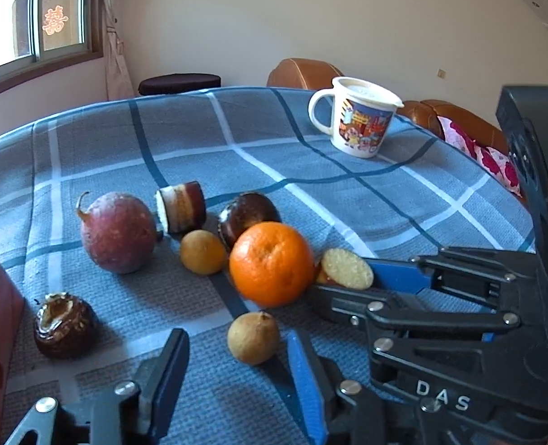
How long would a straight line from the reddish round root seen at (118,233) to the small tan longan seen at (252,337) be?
The distance of the reddish round root seen at (118,233) from the small tan longan seen at (252,337) is about 9.0 cm.
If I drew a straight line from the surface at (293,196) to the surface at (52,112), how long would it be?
Straight-line distance, the surface at (293,196) to the surface at (52,112): 174.7 cm.
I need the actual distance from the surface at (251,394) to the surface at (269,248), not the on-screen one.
The estimated distance from the surface at (269,248) to the surface at (251,394) is 7.4 cm.
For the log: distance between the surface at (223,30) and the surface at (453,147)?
The Euclidean distance from the surface at (223,30) to the surface at (453,147) measures 223.6 cm.
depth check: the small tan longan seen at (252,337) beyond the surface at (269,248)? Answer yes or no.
no
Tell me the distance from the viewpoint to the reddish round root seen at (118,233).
The reddish round root seen at (118,233) lies at roughly 13.3 cm from the camera.
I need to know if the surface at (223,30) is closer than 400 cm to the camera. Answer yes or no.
yes
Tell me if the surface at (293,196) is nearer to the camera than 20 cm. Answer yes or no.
no
